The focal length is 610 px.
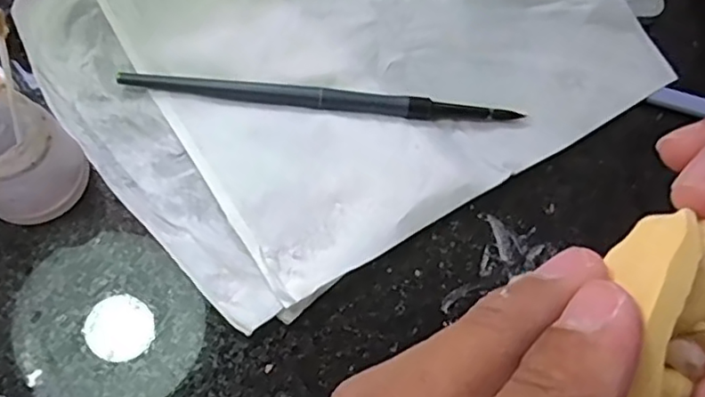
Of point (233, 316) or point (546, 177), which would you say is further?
point (546, 177)

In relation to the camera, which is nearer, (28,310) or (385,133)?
(28,310)

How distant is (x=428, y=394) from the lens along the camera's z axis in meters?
0.10

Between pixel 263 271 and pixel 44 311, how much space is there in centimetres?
8.0

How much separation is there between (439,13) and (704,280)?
0.19 m

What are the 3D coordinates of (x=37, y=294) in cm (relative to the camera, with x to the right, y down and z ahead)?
(-11.5, 3.5, 22.0)

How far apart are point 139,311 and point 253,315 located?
4.3 cm

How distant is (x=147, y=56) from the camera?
25.8 centimetres

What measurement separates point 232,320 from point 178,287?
0.03 m

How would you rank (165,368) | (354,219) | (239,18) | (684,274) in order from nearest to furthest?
1. (684,274)
2. (165,368)
3. (354,219)
4. (239,18)

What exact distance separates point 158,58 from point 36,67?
0.05 metres

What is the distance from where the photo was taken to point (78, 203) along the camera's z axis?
0.23 m

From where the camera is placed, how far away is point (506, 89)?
0.864 ft

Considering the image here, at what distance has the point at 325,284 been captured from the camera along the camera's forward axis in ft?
0.73

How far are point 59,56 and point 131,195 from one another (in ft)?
0.24

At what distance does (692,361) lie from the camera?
0.10 metres

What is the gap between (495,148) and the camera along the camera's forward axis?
251mm

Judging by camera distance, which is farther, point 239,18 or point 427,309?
point 239,18

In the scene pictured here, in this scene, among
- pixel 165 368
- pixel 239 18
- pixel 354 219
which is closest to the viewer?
pixel 165 368

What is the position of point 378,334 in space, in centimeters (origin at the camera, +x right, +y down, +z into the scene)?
(0.9, 4.9, 22.2)

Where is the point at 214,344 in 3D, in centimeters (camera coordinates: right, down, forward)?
(-4.9, 5.2, 21.6)

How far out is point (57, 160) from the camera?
229 mm

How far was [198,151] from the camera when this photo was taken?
242 millimetres
